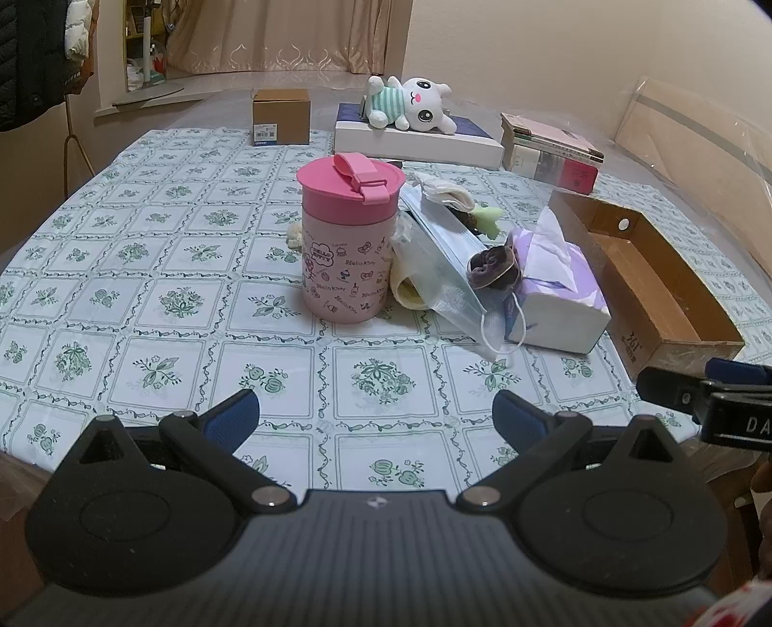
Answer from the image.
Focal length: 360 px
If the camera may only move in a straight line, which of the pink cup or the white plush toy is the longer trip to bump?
the white plush toy
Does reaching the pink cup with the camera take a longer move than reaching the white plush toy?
no
